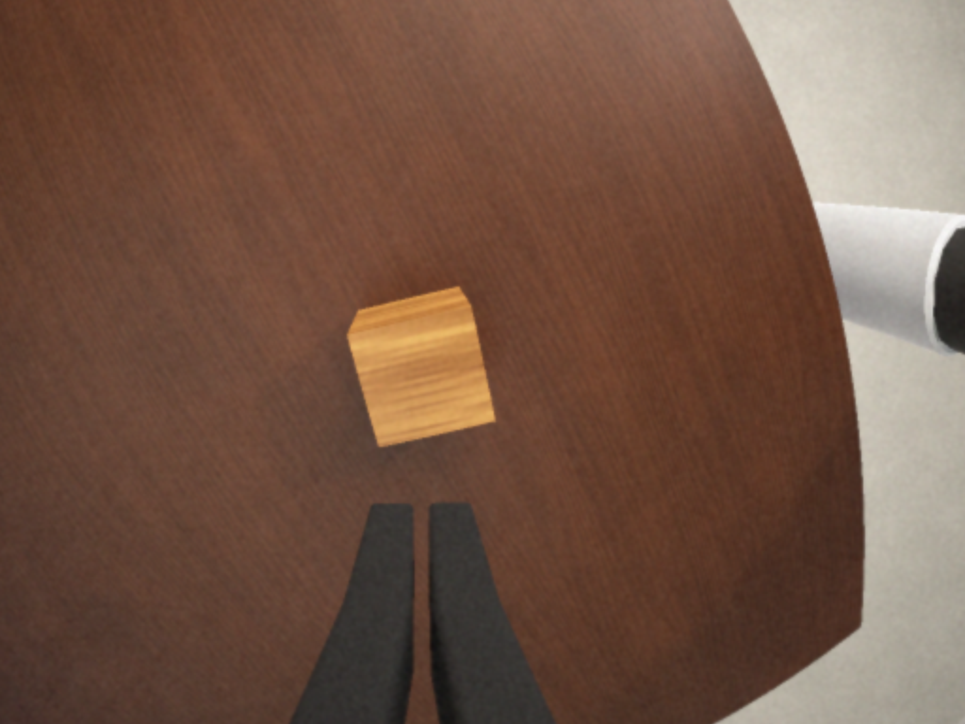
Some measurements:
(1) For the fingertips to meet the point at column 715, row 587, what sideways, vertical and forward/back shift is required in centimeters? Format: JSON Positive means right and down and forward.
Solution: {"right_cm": 18.2, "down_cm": 15.1, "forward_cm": 13.6}
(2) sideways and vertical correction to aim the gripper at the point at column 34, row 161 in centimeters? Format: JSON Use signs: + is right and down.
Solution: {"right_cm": -18.6, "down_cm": -9.7}
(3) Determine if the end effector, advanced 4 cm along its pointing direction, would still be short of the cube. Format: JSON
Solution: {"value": true}
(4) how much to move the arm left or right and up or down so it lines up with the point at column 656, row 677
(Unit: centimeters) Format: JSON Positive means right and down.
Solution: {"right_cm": 16.2, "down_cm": 23.2}
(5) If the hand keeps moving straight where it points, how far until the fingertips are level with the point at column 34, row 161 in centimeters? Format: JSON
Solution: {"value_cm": 12.9}
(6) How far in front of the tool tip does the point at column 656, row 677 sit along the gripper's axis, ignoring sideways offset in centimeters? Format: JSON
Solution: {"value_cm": 13.5}
